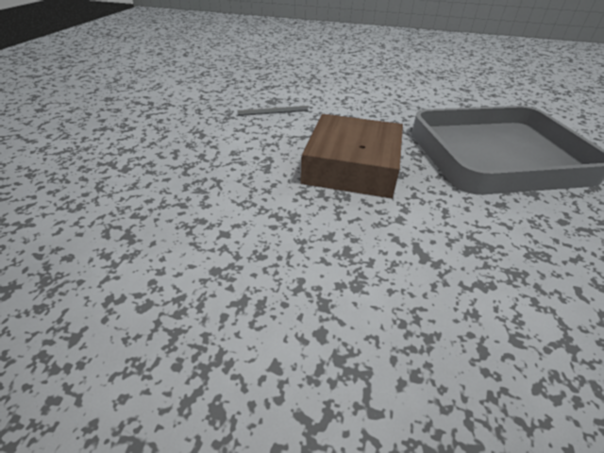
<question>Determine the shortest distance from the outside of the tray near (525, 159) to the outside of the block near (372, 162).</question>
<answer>2.7 centimetres.</answer>
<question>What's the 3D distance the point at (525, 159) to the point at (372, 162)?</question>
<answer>17.0 centimetres.</answer>
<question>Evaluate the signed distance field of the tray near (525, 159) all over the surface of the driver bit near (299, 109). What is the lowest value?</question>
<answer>12.0 centimetres.</answer>
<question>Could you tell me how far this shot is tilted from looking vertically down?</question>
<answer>49°.</answer>
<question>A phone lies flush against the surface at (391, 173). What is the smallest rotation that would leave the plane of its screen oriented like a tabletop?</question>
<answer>89°.</answer>
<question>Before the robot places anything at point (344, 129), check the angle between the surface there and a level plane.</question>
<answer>0°.</answer>
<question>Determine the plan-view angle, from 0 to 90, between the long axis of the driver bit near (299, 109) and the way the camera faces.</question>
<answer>76°.</answer>
